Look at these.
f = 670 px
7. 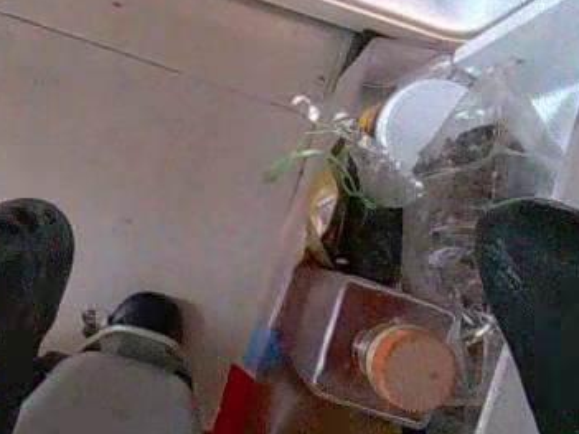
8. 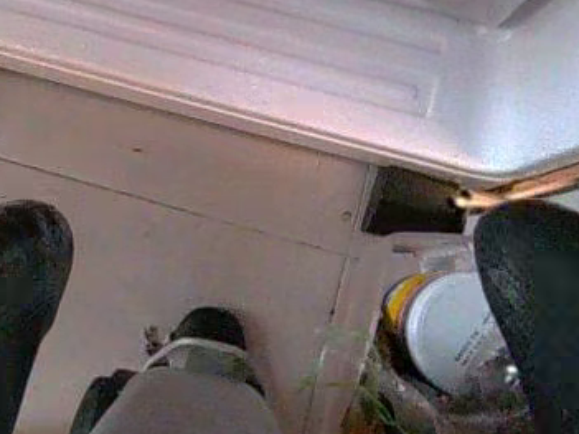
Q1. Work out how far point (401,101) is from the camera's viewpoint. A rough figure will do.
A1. approximately 54 centimetres

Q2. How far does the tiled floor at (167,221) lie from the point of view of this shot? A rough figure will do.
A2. approximately 62 centimetres

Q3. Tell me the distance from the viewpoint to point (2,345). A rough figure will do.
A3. approximately 8 centimetres

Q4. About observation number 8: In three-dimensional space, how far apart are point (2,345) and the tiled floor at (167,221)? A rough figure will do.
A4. approximately 54 centimetres

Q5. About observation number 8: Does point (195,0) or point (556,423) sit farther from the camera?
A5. point (195,0)

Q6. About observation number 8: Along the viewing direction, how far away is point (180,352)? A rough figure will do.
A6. approximately 38 centimetres

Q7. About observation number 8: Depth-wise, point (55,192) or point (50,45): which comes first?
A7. point (50,45)

